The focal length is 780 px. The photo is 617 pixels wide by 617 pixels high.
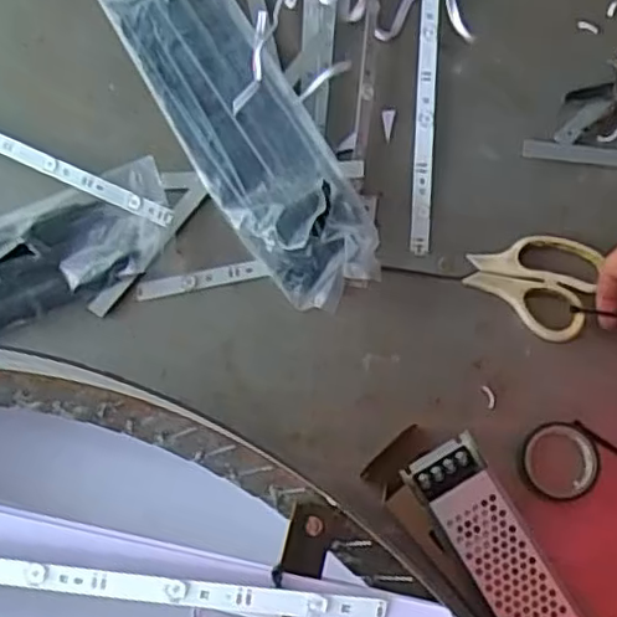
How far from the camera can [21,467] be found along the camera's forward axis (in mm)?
568

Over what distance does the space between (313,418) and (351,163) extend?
19.4cm

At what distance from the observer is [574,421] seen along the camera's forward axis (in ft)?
1.791

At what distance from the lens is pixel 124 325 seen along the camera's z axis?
585 millimetres

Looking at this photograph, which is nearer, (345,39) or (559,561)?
(559,561)

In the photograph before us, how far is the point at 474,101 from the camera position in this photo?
2.024 ft

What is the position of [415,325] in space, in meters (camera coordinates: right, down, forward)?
(0.079, 0.013, 0.572)

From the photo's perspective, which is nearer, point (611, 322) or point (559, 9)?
point (611, 322)

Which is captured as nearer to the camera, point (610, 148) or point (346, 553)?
point (346, 553)

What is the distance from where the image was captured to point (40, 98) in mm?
647

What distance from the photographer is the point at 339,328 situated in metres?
0.573

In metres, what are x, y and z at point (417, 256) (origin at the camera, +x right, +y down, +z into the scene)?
(0.083, -0.039, 0.583)

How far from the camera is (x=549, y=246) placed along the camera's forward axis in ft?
1.890

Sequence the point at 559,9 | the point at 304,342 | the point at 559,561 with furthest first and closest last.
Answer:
the point at 559,9 > the point at 304,342 > the point at 559,561

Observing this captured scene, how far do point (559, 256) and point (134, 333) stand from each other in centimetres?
32.3

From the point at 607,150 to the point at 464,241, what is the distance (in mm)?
140

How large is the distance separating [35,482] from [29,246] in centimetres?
17.1

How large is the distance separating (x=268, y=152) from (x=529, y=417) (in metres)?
0.278

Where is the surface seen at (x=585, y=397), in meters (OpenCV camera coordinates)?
(0.202, 0.065, 0.557)

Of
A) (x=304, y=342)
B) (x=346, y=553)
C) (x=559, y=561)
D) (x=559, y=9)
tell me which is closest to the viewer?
(x=346, y=553)

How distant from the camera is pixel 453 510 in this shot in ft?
1.625

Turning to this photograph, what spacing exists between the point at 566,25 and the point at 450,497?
402 millimetres

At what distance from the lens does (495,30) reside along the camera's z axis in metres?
0.636
